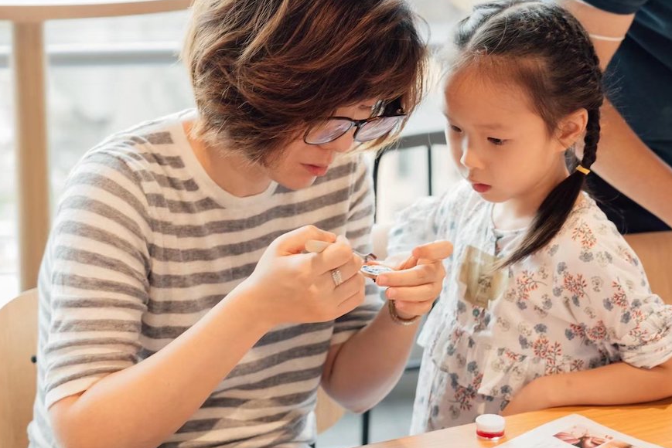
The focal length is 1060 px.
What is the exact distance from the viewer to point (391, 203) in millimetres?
3469

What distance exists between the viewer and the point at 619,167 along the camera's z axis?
1623 mm

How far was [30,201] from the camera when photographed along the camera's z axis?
7.06 ft

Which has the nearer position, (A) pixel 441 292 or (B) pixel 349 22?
(B) pixel 349 22

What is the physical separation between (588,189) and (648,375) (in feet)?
1.43

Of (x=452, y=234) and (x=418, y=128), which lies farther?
(x=418, y=128)

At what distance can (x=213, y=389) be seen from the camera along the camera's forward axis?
50.1 inches

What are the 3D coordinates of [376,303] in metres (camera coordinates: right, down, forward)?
(0.06, 0.11, 1.52)

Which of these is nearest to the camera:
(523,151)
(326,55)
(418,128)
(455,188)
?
(326,55)

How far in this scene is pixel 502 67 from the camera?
144cm

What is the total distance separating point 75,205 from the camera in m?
1.24

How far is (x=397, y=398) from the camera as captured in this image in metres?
3.27

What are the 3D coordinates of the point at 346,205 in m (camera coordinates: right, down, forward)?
(0.02, -0.03, 1.50)

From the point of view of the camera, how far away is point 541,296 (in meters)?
1.46

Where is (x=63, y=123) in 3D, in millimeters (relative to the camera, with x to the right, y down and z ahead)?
(-830, -307, 3230)

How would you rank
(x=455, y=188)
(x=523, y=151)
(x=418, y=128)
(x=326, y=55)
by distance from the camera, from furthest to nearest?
(x=418, y=128) → (x=455, y=188) → (x=523, y=151) → (x=326, y=55)

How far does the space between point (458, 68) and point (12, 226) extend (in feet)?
7.26

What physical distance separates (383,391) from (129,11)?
83cm

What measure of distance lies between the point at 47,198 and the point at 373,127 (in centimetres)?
113

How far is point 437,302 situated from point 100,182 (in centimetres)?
64

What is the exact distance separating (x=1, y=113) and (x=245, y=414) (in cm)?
209

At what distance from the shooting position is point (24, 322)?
1.52 meters

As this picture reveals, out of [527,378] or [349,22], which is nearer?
[349,22]
